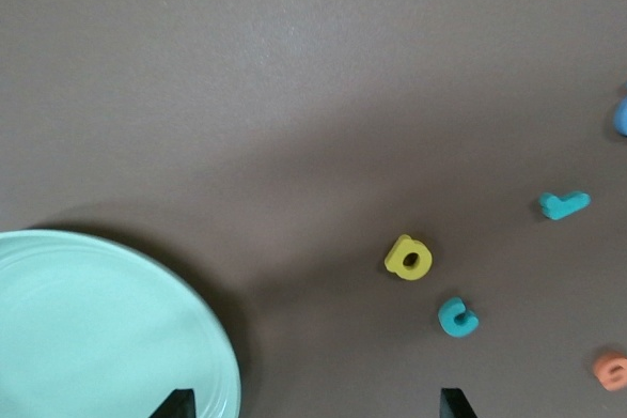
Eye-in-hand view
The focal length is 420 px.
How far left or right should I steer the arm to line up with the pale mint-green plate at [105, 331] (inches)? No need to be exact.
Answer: left: 6 inches
